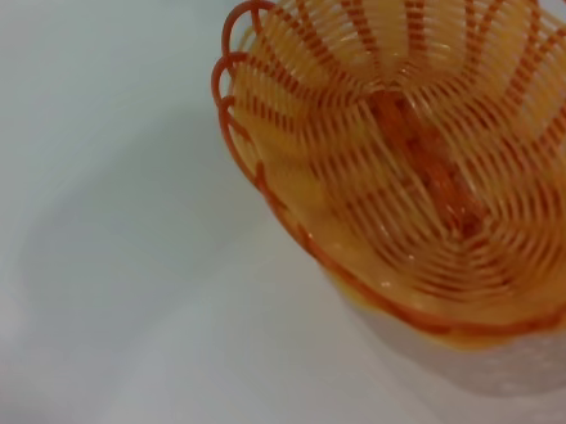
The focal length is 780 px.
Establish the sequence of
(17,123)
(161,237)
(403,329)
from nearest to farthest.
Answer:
(403,329) → (161,237) → (17,123)

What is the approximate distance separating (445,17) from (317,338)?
0.460 feet

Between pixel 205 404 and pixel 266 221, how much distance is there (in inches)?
3.08

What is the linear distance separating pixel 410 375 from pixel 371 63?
0.13 meters

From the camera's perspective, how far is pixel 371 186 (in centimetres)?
28.6

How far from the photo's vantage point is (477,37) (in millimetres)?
308

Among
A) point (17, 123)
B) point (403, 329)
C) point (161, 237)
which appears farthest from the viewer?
point (17, 123)

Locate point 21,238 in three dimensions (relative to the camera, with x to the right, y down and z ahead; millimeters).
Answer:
(-108, 11, 325)

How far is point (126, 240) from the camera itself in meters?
0.32

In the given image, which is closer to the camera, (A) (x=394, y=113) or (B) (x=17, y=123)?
(A) (x=394, y=113)

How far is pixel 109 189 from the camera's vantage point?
335 mm

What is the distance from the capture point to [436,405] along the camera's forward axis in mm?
259

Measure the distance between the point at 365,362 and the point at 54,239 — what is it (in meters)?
0.14

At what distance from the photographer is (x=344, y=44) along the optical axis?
323mm

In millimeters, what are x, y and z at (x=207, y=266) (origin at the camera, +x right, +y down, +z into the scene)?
(-29, 21, 304)

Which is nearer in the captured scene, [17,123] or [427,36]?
[427,36]

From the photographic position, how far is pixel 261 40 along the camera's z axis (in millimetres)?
303

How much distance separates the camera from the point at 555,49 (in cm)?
28.6

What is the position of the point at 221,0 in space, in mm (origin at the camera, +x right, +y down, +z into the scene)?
(-32, -111, 403)

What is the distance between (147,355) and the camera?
0.932ft

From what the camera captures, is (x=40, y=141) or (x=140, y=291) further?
(x=40, y=141)

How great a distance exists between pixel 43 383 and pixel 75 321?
2.5cm

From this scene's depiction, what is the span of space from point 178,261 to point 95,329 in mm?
40
